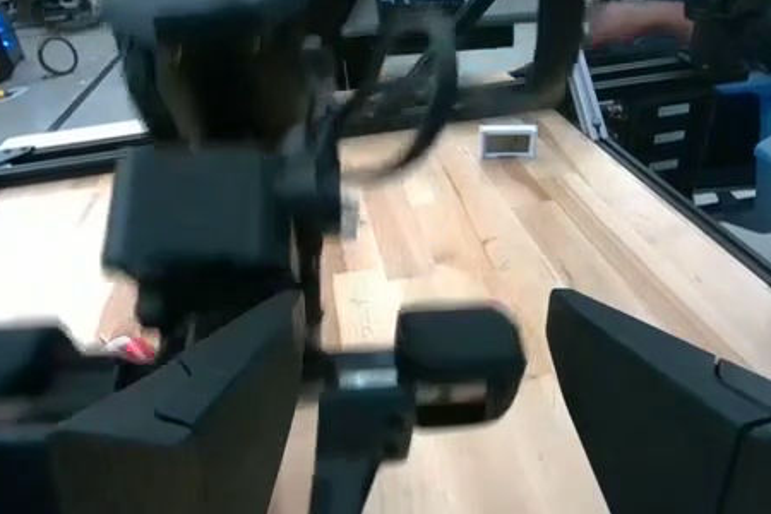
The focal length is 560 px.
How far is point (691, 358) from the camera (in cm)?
7.5
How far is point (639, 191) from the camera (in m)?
0.54
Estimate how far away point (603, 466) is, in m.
0.09
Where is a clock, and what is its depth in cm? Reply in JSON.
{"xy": [508, 139], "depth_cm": 60.8}
